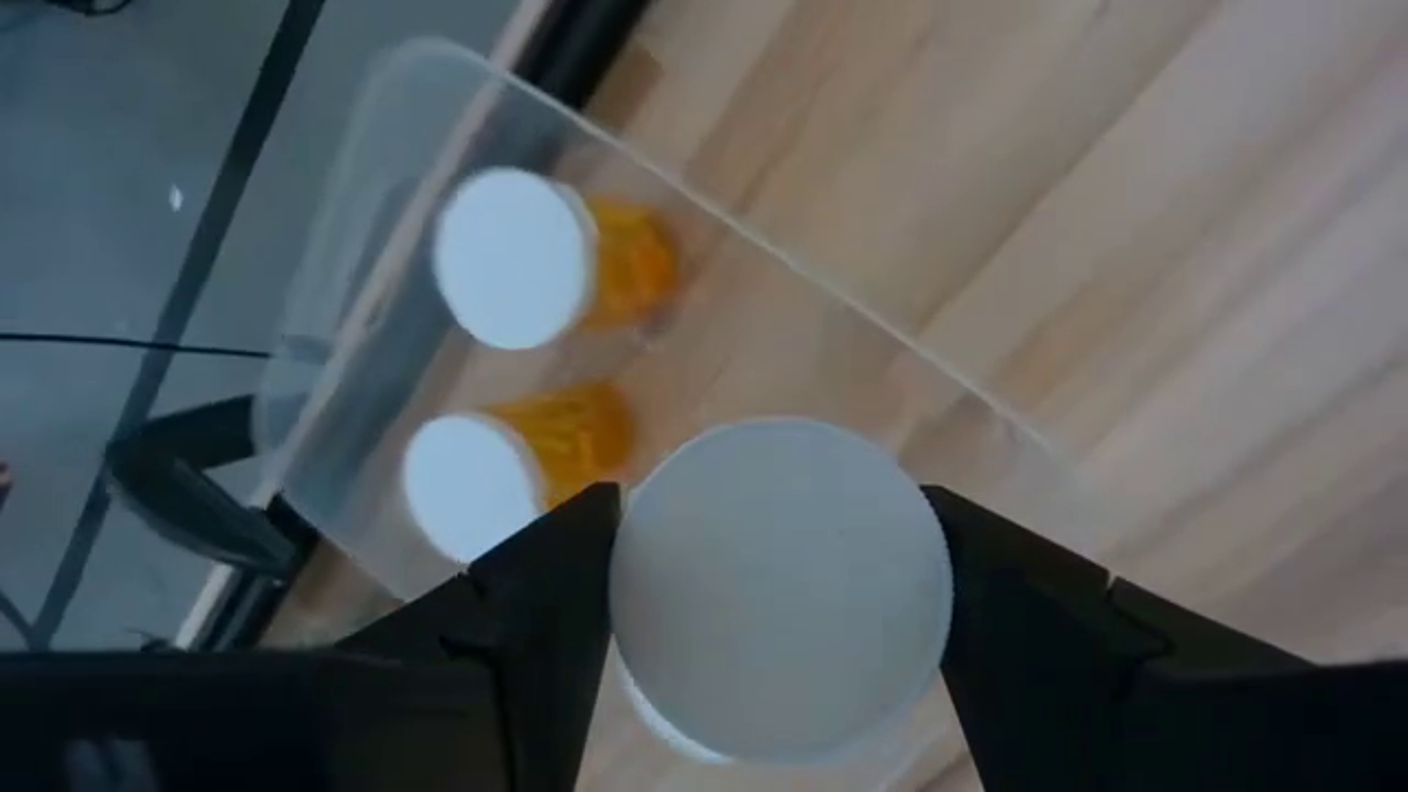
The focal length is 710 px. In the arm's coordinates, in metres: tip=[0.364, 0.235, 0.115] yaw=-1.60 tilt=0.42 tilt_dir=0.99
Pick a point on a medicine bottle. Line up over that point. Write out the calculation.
Medicine bottle: at (775, 577)
Where the gripper would land: (775, 527)
Error right in the image ≈ 0.006 m
Error up in the image ≈ 0.000 m
Image right, in the arm's axes = (cos(yaw), sin(yaw)) = (cos(-1.60), sin(-1.60)) = (-0.029, -1.000)
Image up, in the arm's axes = (-sin(yaw), cos(yaw)) = (1.000, -0.029)
Move = error right × image right + error up × image up = 0.006 × (-0.029, -1.000) + 0.000 × (1.000, -0.029) = (0.000, -0.006) m
New position = tip + move = (0.364, 0.235) + (0.000, -0.006) = (0.364, 0.229) m
Distance to move = √(0.000² + (-0.006)²) = 0.006 m
Lined up already (within 0.02 m)? 0.006 < 0.02, so yes
